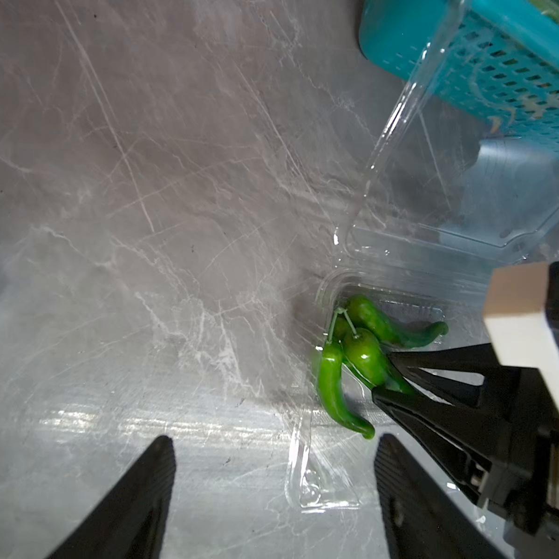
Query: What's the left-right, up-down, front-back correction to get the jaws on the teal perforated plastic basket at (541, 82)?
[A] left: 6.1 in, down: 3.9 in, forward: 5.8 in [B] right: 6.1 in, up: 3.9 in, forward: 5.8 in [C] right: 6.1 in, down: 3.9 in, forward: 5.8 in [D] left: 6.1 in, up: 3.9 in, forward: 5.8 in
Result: B
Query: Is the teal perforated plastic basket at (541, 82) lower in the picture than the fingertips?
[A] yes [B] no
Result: B
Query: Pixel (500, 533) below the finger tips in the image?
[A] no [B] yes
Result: B
